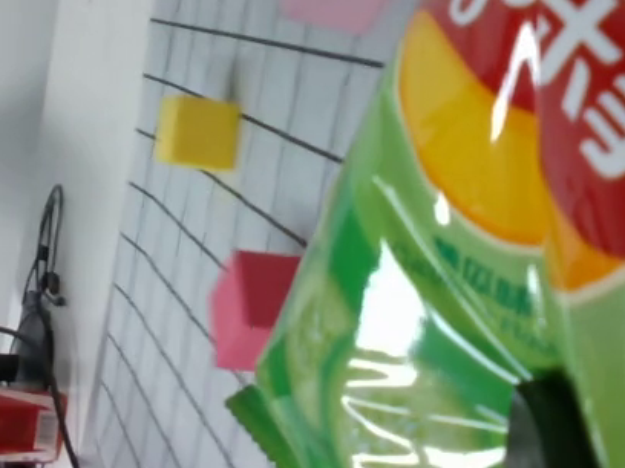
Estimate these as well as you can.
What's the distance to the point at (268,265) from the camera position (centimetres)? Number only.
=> 38.0
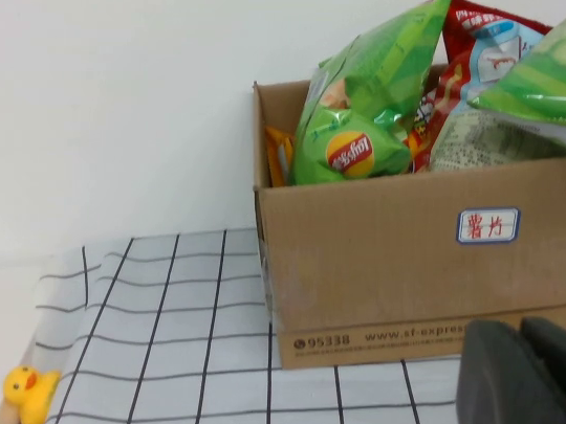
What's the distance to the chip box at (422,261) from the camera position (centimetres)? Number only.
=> 41.9
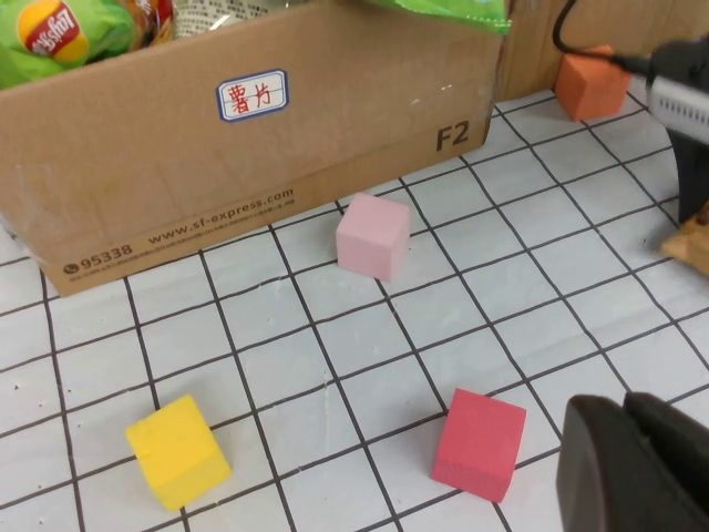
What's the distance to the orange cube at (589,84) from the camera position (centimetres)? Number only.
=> 47.4
